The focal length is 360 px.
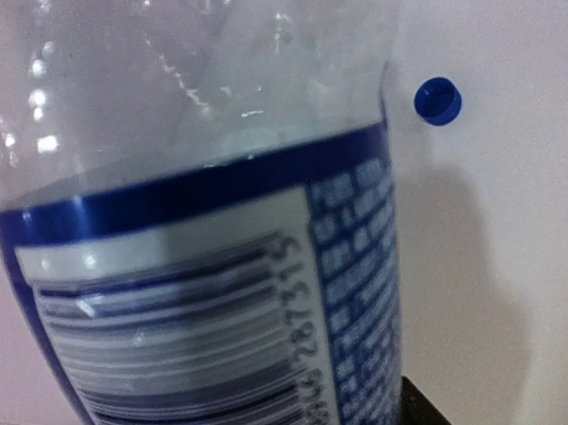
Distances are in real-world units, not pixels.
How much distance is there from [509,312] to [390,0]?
0.875 feet

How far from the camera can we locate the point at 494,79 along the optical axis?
0.186 meters

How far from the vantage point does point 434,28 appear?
229 mm

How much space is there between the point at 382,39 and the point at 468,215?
16.9 centimetres

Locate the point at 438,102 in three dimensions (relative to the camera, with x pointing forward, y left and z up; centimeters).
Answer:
(20.5, -9.7, 6.9)

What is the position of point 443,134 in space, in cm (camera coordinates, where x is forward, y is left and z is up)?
(20.8, -10.0, 4.9)

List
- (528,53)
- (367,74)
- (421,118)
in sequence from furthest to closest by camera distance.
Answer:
1. (367,74)
2. (421,118)
3. (528,53)

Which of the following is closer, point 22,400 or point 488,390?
point 488,390

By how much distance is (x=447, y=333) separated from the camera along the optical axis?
176mm

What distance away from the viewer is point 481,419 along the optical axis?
145 mm

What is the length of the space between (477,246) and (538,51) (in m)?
0.126

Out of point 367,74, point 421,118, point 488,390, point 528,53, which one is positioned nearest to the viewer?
point 488,390

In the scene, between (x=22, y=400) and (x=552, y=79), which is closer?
(x=552, y=79)

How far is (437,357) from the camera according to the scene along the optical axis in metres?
0.176

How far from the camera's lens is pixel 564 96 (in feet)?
0.490

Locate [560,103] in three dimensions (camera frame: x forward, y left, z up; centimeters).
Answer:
(15.1, -15.1, 6.0)

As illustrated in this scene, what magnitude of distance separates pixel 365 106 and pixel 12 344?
694 mm

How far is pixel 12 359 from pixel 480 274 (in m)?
0.747

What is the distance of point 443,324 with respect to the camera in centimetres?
17.9

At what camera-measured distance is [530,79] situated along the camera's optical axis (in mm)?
167

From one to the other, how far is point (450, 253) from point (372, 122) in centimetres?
12.4

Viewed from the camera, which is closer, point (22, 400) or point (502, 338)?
point (502, 338)

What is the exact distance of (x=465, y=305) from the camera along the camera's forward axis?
172 mm
